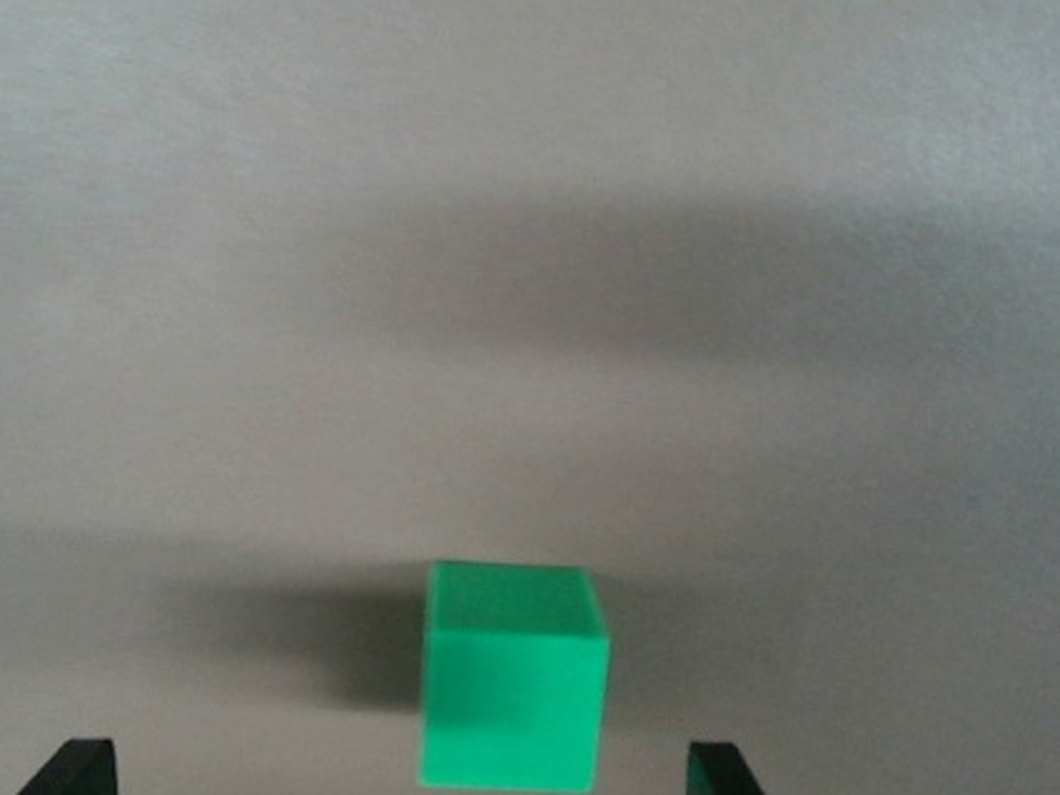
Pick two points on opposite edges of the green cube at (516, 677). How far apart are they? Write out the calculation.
Actual size ≈ 3.3 cm
Endpoints: (423, 673), (607, 682)
Apparent size = √((607 - 423)² + (682 - 673)²) = 184 px
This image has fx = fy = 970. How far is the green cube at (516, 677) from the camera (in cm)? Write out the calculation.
Depth = focal length × actual size / apparent size = 970 × 3.3 / 184 = 17.4 cm
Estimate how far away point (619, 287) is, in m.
0.20
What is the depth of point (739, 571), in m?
0.21
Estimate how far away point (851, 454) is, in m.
0.21
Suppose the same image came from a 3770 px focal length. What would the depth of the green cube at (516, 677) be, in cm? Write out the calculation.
Depth = focal length × actual size / apparent size = 3770 × 3.3 / 184 = 67.6 cm
